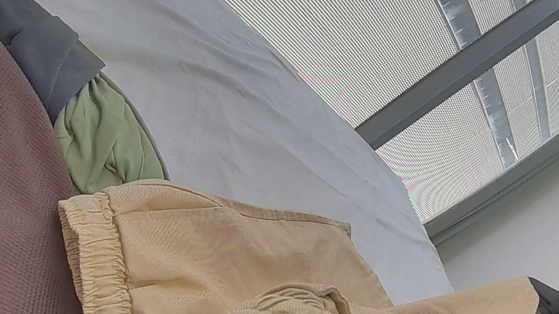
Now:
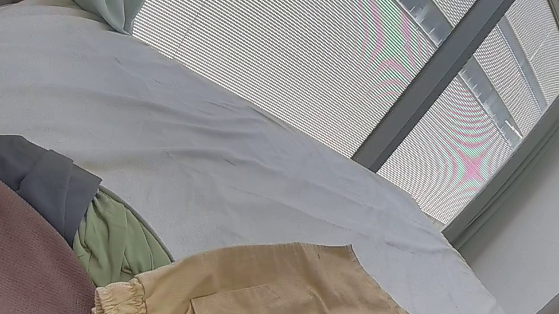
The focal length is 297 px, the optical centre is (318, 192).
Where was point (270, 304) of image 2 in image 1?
[262, 248]
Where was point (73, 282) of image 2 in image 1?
[45, 165]
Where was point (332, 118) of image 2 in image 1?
[339, 89]
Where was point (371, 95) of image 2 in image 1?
[386, 76]
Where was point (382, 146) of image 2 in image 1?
[381, 131]
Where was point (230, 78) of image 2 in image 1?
[251, 20]
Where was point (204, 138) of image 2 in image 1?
[217, 65]
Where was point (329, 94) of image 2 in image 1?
[345, 63]
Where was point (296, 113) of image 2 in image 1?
[306, 74]
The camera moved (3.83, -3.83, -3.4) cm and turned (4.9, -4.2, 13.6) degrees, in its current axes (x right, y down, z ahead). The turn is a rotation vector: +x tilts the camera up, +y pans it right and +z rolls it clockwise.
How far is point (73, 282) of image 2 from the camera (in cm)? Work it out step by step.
Same point in image 1: (45, 165)
Lens distortion: too large to triangulate
Estimated depth ≈ 19.2 cm
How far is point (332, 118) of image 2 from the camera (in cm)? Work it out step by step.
Same point in image 1: (339, 89)
Lens distortion: small
Without the rotation = (339, 89) rotated by (-4.9, 4.2, -13.6) degrees = (339, 112)
Shift in x = 339 − 332 = 7 px, too small to triangulate
Estimated depth ≈ 148.8 cm
